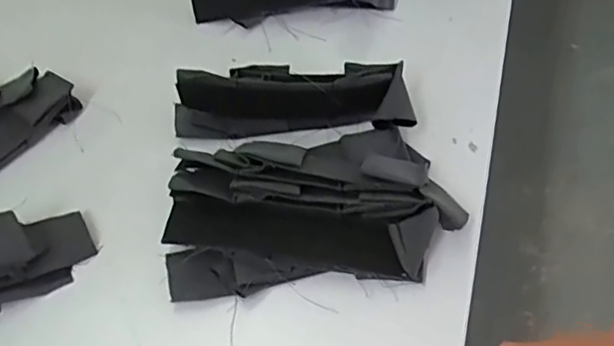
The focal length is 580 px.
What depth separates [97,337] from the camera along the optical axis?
0.417 metres

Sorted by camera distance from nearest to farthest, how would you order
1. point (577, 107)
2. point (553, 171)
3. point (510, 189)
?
point (510, 189), point (553, 171), point (577, 107)

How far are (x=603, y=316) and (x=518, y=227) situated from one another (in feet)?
0.810

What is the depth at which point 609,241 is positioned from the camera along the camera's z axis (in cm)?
130.3

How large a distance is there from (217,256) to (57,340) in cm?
13.1

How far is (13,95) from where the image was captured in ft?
1.781

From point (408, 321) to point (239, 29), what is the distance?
365 mm

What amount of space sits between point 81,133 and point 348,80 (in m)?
0.255

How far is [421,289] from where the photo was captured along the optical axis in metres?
0.428

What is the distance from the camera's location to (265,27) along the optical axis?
621 millimetres

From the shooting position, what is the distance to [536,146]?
1539 millimetres

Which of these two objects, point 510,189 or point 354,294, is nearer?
point 354,294

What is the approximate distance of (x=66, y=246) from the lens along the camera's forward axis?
456 mm

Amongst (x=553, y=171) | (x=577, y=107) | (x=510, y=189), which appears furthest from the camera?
(x=577, y=107)

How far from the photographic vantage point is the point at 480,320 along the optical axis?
3.892ft

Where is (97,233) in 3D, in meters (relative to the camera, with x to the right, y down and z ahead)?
(-0.171, 0.049, 0.470)

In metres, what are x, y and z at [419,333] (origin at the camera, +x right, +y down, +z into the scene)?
(0.081, 0.115, 0.412)

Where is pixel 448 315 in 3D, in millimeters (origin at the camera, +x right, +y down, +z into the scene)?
(103, 104, 422)

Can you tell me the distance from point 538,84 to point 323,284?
1.431 metres

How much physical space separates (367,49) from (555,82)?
119.2 cm

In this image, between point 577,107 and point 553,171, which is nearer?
point 553,171

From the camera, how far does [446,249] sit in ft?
1.464

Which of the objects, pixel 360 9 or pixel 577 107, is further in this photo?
pixel 577 107
